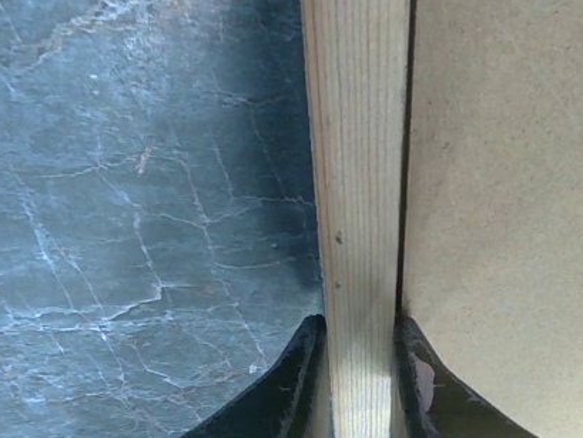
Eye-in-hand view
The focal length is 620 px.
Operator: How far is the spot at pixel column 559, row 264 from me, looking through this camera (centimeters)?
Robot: 14.0 cm
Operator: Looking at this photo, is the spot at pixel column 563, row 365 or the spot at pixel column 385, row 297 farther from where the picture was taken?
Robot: The spot at pixel column 563, row 365
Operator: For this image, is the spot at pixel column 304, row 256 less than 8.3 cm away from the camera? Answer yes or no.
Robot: No
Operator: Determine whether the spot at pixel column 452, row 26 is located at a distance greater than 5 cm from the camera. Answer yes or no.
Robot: Yes
